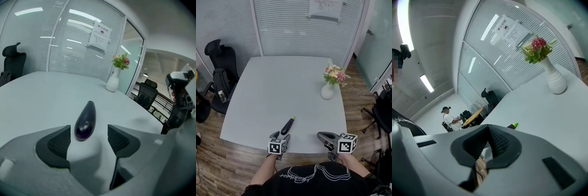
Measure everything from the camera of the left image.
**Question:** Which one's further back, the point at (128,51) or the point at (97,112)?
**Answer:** The point at (128,51), by depth.

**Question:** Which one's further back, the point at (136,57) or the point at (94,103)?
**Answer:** The point at (136,57), by depth.

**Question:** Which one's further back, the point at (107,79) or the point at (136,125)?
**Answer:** The point at (107,79), by depth.

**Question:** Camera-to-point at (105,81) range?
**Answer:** 119.6cm.

